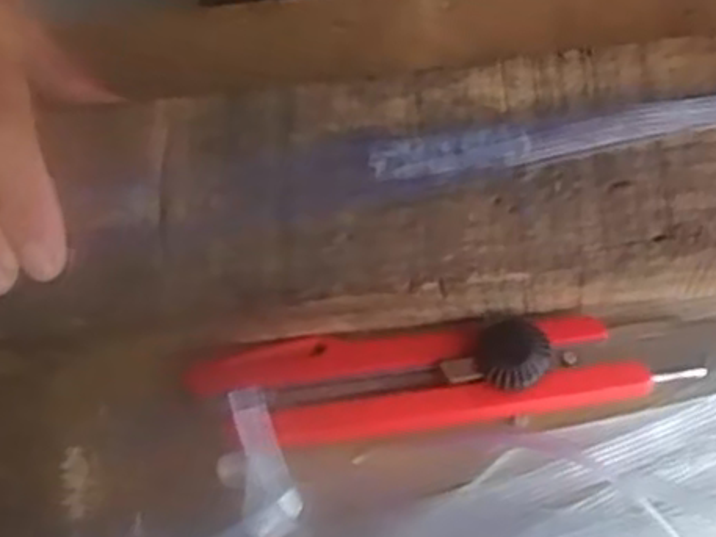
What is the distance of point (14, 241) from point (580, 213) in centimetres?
15.2

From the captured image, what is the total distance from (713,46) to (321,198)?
11.9 cm

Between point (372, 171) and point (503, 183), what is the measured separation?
3.7 centimetres

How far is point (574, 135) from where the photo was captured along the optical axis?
27.4 centimetres

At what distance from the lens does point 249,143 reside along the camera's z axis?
289mm

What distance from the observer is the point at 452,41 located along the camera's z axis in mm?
340

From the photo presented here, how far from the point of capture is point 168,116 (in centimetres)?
29.9

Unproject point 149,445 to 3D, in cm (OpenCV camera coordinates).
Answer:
(-6.3, 5.5, 32.8)

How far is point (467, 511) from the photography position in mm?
292

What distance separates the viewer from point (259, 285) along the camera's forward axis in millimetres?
278

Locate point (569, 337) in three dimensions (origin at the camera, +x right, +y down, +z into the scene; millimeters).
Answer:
(65, 21, 298)

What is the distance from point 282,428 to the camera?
29.9 cm

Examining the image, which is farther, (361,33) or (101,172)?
(361,33)

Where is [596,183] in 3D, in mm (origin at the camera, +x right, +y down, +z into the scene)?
(66, -23, 269)

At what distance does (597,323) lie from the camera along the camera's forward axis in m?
0.298

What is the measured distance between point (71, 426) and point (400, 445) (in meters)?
0.103

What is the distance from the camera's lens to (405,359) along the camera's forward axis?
0.997 ft

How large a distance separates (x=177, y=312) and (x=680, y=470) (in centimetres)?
15.0

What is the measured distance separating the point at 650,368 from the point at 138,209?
0.155 metres
